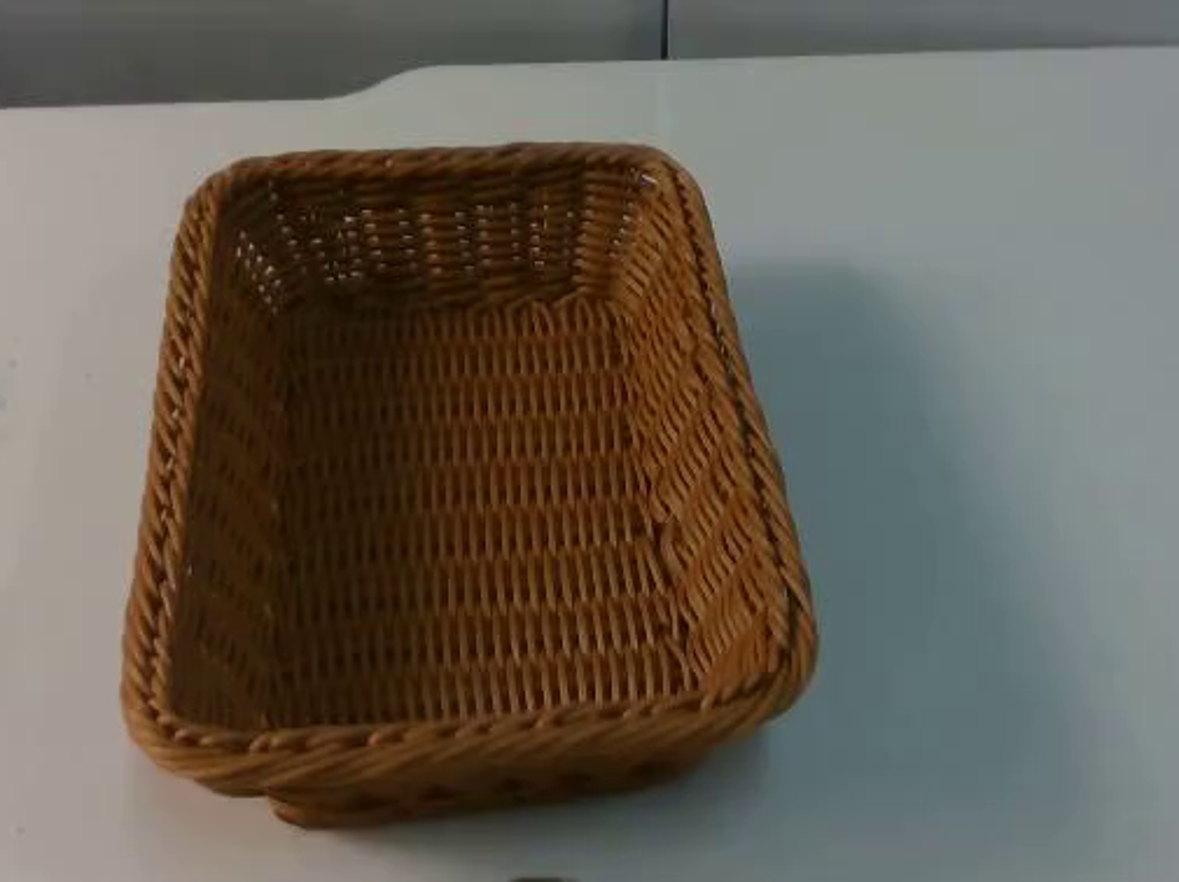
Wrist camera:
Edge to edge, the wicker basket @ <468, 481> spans 19.8 cm.
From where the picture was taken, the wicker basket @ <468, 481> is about 53.3 cm away.
